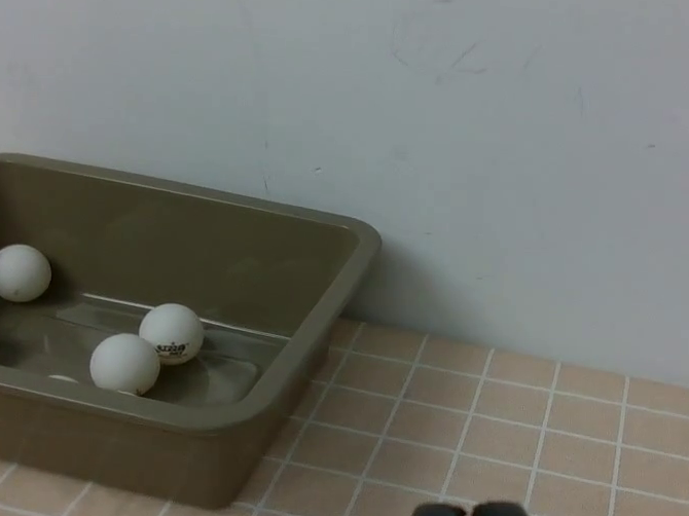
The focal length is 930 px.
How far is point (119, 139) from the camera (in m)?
0.65
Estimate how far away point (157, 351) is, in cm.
59.2
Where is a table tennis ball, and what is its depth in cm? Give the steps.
Location: (122, 363)
Endpoints: (92, 357), (160, 368)
Size in the image = √((160 - 92)² + (368 - 357)²) = 69 px
Physical size ≈ 4.0 cm
Depth = focal length × physical size / size in the image = 930 × 4.0 / 69 = 53.9 cm
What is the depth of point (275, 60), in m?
0.59
